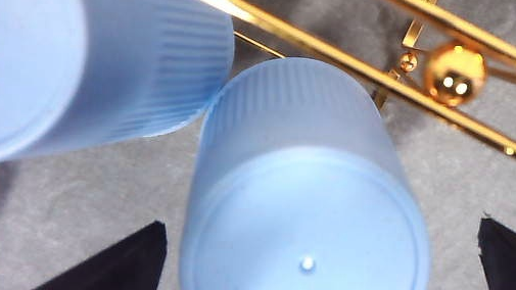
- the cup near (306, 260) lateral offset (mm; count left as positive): 5
